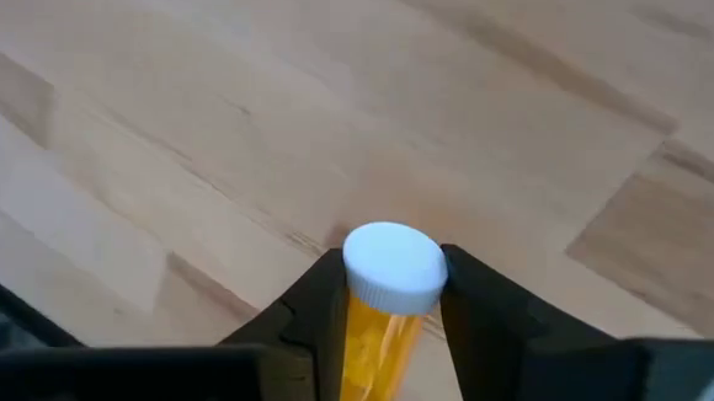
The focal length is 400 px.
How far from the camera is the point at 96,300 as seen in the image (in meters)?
0.202

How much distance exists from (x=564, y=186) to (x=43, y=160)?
212 mm

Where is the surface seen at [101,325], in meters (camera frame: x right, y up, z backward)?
(-0.133, -0.065, -0.207)

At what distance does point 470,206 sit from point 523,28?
0.051 m

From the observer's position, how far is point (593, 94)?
101mm

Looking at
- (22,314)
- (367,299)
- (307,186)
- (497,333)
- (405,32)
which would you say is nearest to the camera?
(497,333)

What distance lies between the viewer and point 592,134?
4.10 inches

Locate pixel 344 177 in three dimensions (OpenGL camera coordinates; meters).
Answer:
(-0.004, 0.008, -0.132)

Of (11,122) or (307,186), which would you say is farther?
(11,122)

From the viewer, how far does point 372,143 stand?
125mm

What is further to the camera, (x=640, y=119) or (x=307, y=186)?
(x=307, y=186)

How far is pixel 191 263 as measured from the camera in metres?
0.170

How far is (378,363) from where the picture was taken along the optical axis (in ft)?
0.334

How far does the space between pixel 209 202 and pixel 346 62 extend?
78 mm

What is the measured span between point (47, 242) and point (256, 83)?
0.152 metres

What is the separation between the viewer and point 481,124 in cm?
11.3

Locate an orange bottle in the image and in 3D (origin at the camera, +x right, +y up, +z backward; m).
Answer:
[384, 311], at (0.006, -0.025, -0.090)

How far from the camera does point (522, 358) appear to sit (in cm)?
6.1
